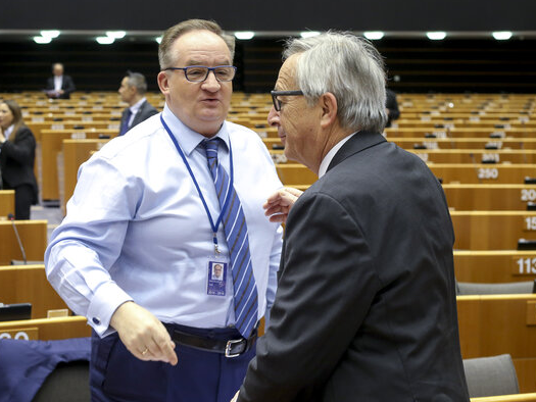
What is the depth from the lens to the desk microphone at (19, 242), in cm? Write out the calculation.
Opposite edges: (10, 214), (26, 264)
Real span across the line of sight ≈ 30.0 cm
Span in pixels = √((26 - 10)² + (264 - 214)²) = 52 px
Focal length ≈ 860 px
Distance = focal length · real span / span in pixels = 860 · 30.0 / 52 = 496.2 cm
